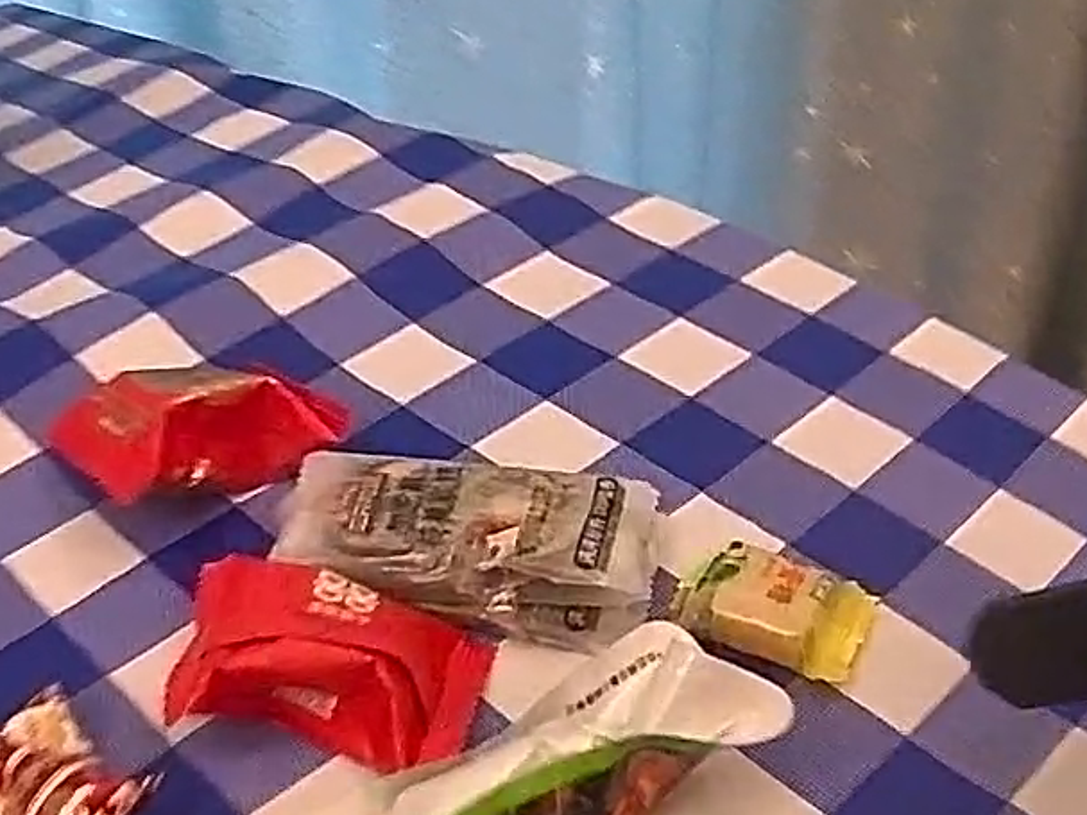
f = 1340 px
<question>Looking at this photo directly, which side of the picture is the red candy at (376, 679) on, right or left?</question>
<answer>left</answer>
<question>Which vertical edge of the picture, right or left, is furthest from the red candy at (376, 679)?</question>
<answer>right</answer>
